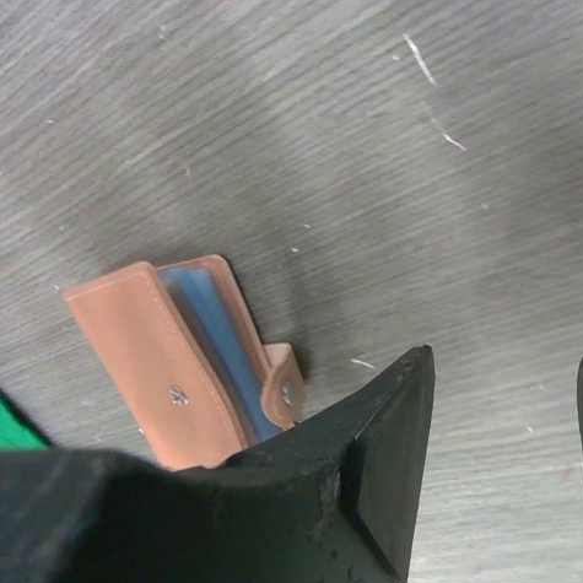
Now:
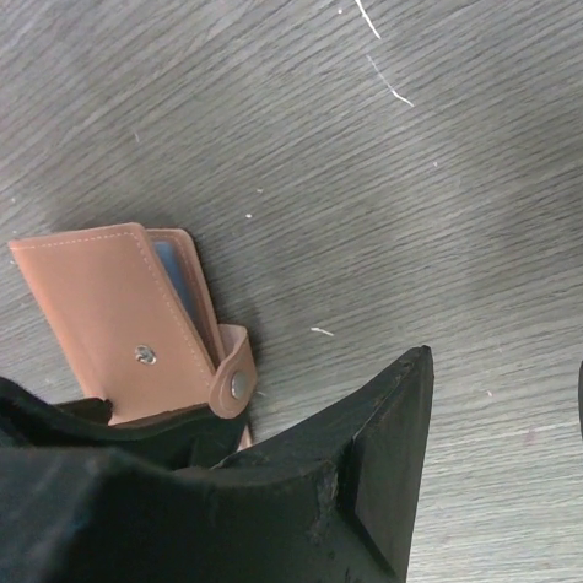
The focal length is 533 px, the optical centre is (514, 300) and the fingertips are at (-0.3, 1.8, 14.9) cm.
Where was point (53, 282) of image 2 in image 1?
[100, 328]
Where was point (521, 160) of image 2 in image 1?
[571, 204]
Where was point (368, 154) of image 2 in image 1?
[418, 194]
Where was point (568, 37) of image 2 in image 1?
out of view
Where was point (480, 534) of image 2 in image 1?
[513, 566]
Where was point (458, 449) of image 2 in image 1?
[495, 482]
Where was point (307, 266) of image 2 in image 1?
[351, 300]
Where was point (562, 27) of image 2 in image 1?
out of view
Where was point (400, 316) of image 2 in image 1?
[443, 351]
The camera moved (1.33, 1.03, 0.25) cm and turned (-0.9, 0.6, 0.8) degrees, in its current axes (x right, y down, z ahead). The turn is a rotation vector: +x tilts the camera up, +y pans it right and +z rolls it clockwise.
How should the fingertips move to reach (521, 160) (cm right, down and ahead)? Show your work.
In image 1: (571, 204)
Lens distortion: small
Without the rotation = (571, 204) rotated by (0.9, -0.6, -0.8) degrees = (564, 195)
Parallax in x = 564 - 521 = 43 px
Pixels from centre = 564 - 514 = 50 px
Depth = (focal length * move right - pixels from centre * move ahead) / parallax = (533 * 1.33 - 50 * 0.25) / 43 = (708.89 - 12.5) / 43 = 696.39 / 43 = 16.2 cm
Right of the camera = (x - centre x) * depth / focal length = (521 - 514) * 16.2 / 533 = 0.2 cm
Down from the camera = (y - centre y) * depth / focal length = (160 - 300) * 16.2 / 533 = -4.3 cm
Offset = (right, down, depth) - fingertips = (0.2, -4.3, 16.2) - (-0.3, 1.8, 14.9) = (0.5, -6.1, 1.3) cm
Between the fingers? no
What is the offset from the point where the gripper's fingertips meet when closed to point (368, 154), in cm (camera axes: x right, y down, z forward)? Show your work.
In image 1: (418, 194)
Lens distortion: small
Without the rotation = (418, 194) rotated by (0.9, -0.6, -0.8) degrees = (410, 186)
Parallax in x = 410 - 368 = 42 px
Pixels from centre = 410 - 514 = -104 px
Depth = (focal length * move right - pixels from centre * move ahead) / parallax = (533 * 1.33 - (-104) * 0.25) / 42 = (708.89 - (-26)) / 42 = 734.89 / 42 = 17.5 cm
Right of the camera = (x - centre x) * depth / focal length = (368 - 514) * 17.5 / 533 = -4.8 cm
Down from the camera = (y - centre y) * depth / focal length = (154 - 300) * 17.5 / 533 = -4.8 cm
Offset = (right, down, depth) - fingertips = (-4.8, -4.8, 17.5) - (-0.3, 1.8, 14.9) = (-4.5, -6.6, 2.6) cm
Between the fingers? no
